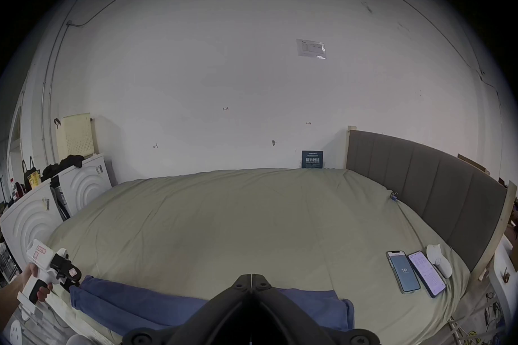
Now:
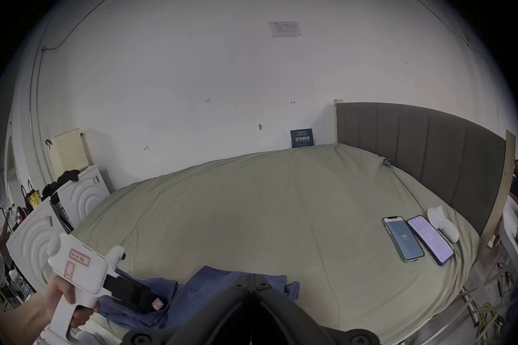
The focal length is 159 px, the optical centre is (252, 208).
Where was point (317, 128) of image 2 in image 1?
[328, 151]
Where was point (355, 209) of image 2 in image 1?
[362, 240]
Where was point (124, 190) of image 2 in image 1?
[127, 185]
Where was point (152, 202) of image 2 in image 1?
[159, 205]
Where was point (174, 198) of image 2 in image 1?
[184, 205]
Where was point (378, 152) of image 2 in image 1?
[385, 184]
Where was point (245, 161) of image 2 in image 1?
[256, 176]
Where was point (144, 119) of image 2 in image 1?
[158, 116]
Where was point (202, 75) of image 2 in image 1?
[223, 82]
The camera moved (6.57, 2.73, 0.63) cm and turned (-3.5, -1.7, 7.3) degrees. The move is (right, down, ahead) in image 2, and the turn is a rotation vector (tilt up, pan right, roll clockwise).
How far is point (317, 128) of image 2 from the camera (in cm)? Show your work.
In image 1: (328, 151)
Lens distortion: too large to triangulate
Estimated depth ≈ 110.0 cm
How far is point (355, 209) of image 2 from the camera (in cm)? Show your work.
In image 1: (362, 240)
Lens distortion: too large to triangulate
Estimated depth ≈ 39.6 cm
